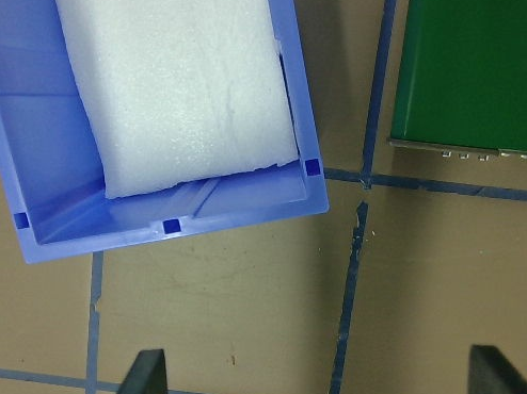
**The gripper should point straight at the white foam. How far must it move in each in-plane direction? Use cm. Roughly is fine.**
10 to the left; 17 up

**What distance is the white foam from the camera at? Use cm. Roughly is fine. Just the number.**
40

